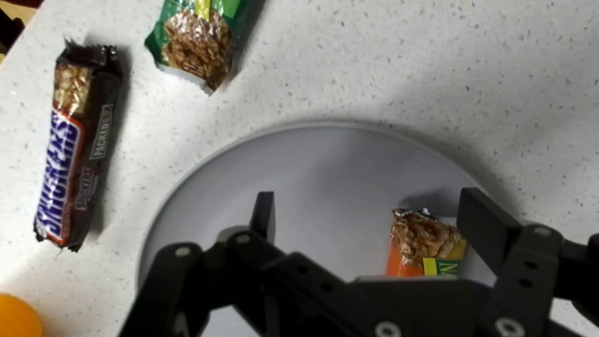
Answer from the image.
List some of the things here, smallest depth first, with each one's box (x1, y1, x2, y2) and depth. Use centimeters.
green granola bar: [145, 0, 248, 94], 18.3 cm
Snickers bar: [33, 42, 123, 251], 19.1 cm
gray plate: [138, 123, 494, 336], 22.4 cm

